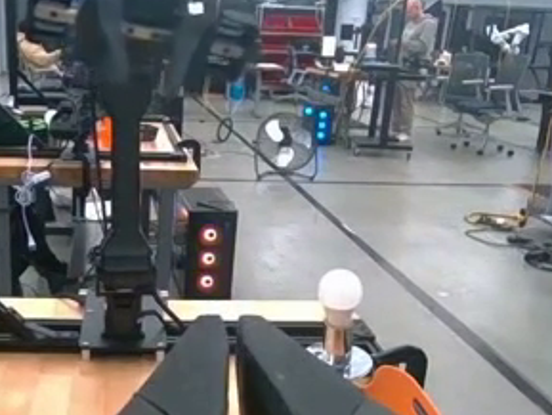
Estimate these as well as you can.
The range from the camera to the point at (432,207) is 5.43 metres.
distance from the point at (212,243) to the point at (199,249) is roughly 0.07 metres
Looking at the point at (107,31) and the point at (516,117), the one further back is the point at (516,117).
